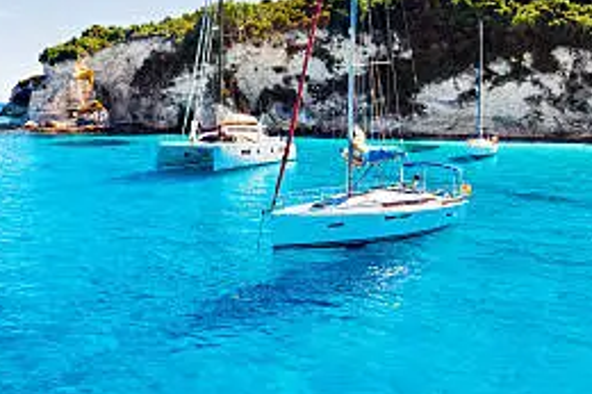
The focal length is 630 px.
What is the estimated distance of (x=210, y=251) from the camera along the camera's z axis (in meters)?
24.2

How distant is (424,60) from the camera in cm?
7984

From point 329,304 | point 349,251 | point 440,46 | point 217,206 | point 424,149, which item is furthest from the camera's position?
point 440,46

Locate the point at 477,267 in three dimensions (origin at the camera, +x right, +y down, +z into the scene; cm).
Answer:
(594, 241, 2391)

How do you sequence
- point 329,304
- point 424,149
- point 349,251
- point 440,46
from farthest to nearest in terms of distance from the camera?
1. point 440,46
2. point 424,149
3. point 349,251
4. point 329,304

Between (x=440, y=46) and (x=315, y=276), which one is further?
(x=440, y=46)

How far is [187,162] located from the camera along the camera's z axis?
154 feet

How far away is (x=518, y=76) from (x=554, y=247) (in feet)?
173

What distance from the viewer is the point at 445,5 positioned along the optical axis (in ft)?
261

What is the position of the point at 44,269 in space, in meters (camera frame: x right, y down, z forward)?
(-8.77, 2.57, 20.85)

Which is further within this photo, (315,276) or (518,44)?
(518,44)

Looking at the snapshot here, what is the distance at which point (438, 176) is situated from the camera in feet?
159

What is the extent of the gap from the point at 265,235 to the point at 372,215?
511 cm

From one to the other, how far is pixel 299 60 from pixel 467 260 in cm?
5994

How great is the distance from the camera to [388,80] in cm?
8083

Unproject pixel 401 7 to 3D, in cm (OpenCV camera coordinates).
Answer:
(1210, -2309, 8130)

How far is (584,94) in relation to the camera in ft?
246

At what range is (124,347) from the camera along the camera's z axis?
48.5ft

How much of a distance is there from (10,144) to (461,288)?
198 feet

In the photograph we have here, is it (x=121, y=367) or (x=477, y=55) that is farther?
(x=477, y=55)

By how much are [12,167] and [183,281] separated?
34.8 m

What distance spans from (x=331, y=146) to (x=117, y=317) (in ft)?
177

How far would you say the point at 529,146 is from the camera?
71.5m
